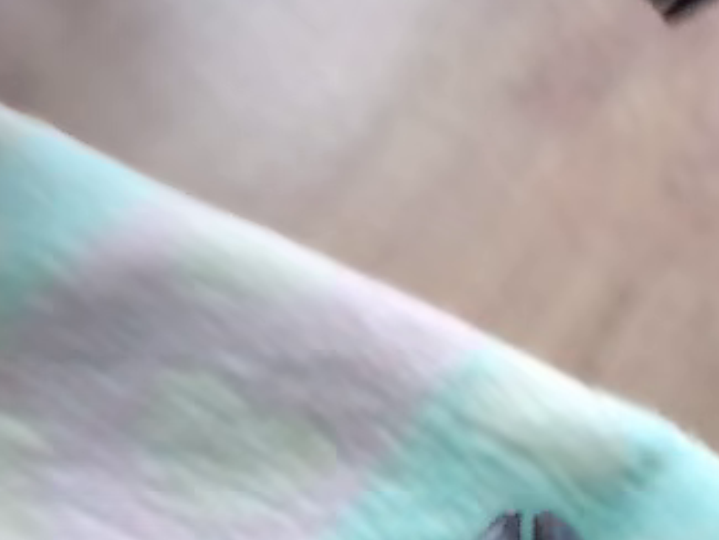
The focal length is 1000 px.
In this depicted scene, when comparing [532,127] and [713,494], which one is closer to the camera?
[713,494]

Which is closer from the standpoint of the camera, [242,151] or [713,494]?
[713,494]

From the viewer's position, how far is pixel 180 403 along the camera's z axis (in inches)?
8.23

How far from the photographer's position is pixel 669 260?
241 mm

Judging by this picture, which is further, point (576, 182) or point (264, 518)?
point (576, 182)

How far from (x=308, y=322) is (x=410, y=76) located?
10.0 centimetres

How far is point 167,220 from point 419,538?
9.7cm

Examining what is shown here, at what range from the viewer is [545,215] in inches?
9.89

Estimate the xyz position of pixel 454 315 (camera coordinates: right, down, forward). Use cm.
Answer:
(2.2, 1.0, 23.1)

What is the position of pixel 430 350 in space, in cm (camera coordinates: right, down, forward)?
(1.5, 1.7, 20.8)

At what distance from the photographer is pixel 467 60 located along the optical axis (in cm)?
29.0

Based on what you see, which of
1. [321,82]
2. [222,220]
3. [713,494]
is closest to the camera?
[713,494]

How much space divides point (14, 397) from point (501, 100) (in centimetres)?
14.6

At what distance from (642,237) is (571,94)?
55 millimetres

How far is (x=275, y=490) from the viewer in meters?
0.20

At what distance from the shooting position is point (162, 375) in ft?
0.70

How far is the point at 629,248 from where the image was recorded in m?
0.24

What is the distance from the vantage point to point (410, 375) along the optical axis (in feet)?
0.67

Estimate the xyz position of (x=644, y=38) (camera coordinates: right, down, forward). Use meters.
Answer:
(0.085, -0.070, 0.297)

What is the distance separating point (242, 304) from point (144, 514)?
0.156 feet

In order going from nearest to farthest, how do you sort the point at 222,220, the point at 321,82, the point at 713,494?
1. the point at 713,494
2. the point at 222,220
3. the point at 321,82

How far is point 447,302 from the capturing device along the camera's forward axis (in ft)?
0.77

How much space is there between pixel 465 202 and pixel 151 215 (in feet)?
0.25
